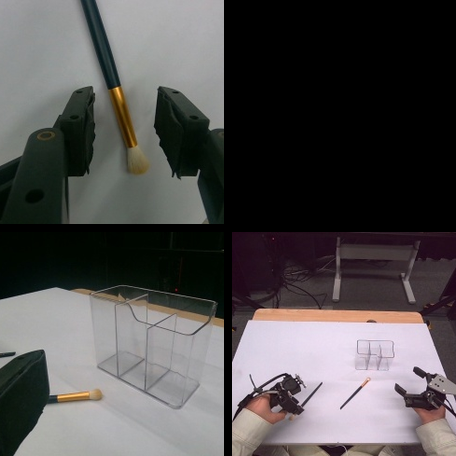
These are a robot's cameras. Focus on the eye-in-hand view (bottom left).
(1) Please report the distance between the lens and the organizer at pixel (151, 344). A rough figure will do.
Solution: 20cm
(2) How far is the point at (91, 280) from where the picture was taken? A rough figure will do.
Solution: 162cm
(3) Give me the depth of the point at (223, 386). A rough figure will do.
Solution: 23cm
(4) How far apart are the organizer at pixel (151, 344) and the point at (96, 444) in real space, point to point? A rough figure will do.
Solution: 10cm
